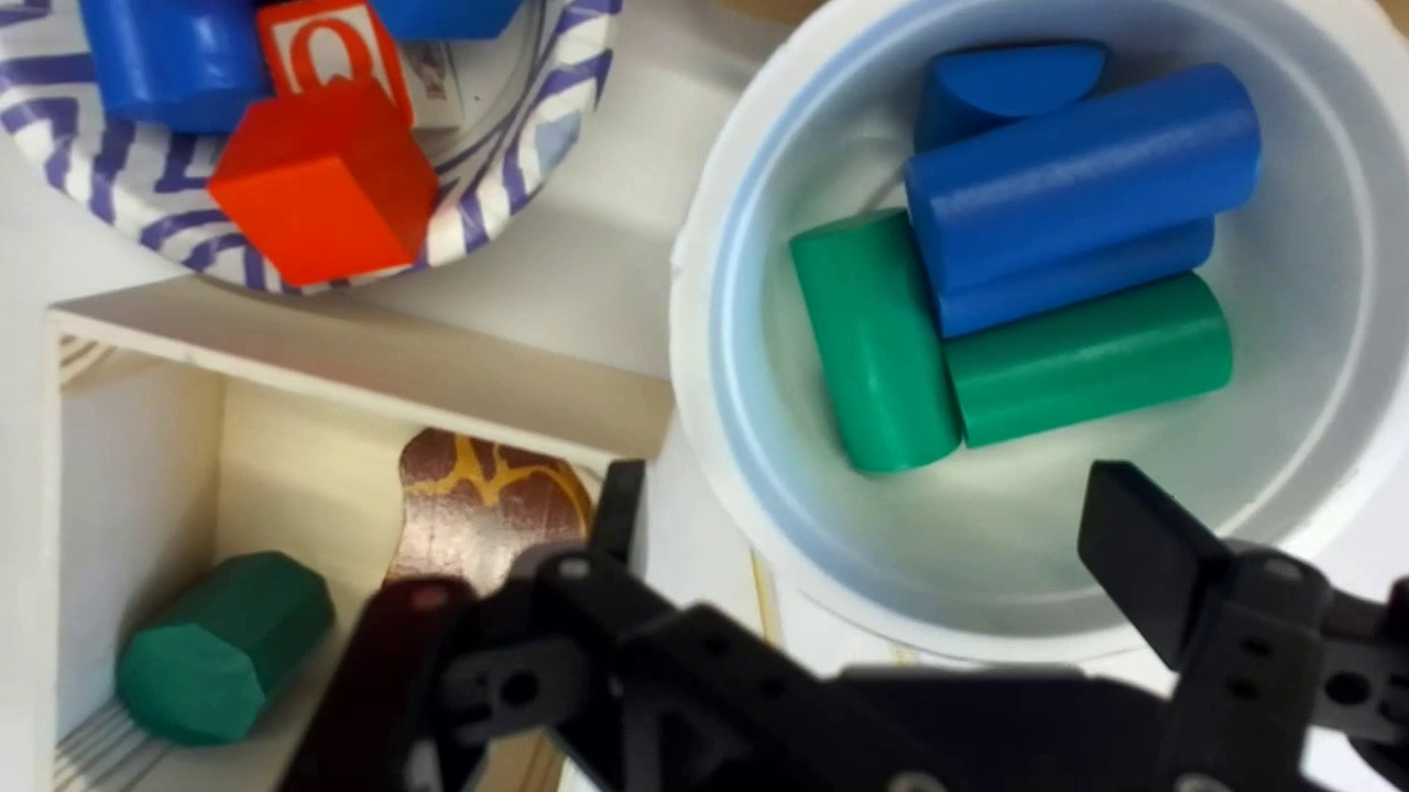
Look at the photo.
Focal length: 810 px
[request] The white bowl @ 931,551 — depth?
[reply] The white bowl @ 931,551 sits about 0.197 metres away.
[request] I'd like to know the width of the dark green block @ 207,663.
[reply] Looks like 0.038 metres.
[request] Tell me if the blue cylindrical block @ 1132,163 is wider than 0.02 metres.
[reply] yes
